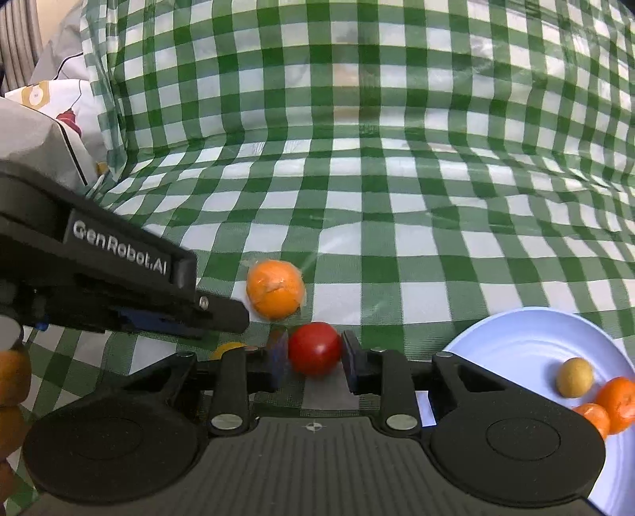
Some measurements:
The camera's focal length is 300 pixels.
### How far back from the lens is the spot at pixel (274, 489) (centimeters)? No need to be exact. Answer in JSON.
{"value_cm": 4}

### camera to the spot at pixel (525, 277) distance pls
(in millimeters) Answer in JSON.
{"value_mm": 193}

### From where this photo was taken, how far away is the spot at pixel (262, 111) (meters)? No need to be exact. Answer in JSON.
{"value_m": 0.35}

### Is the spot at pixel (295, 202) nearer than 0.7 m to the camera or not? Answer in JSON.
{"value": true}

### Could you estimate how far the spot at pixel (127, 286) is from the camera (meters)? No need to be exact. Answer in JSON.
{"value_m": 0.07}

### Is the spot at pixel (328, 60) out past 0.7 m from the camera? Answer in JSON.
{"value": false}

